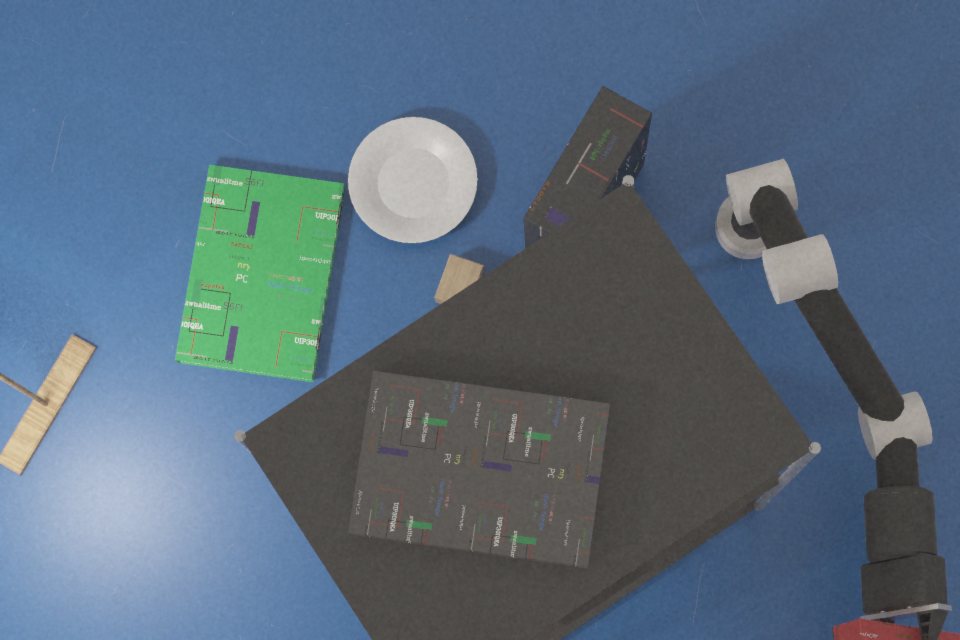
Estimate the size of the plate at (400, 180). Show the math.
Physical size ~ 14.1 cm
Endpoints: (348, 180), (476, 180)
Size in the image = 476 - 348 = 128 px
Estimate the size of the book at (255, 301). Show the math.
Physical size ~ 22.2 cm
Endpoints: (244, 371), (276, 174)
Size in the image = sqrt((276 - 244)**2 + (371 - 174)**2) = 200 px
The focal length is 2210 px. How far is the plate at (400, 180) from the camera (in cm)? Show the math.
Depth = focal length * physical size / size in the image = 2210 * 14.1 / 128 = 243.4 cm
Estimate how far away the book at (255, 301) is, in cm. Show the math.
Depth = focal length * physical size / size in the image = 2210 * 22.2 / 200 = 245.3 cm
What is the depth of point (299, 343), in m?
2.40
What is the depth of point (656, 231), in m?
1.89
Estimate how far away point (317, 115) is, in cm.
246.3
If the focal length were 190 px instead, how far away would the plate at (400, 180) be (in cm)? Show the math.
Depth = focal length * physical size / size in the image = 190 * 14.1 / 128 = 20.9 cm
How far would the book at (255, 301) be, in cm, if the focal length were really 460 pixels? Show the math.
Depth = focal length * physical size / size in the image = 460 * 22.2 / 200 = 51.1 cm
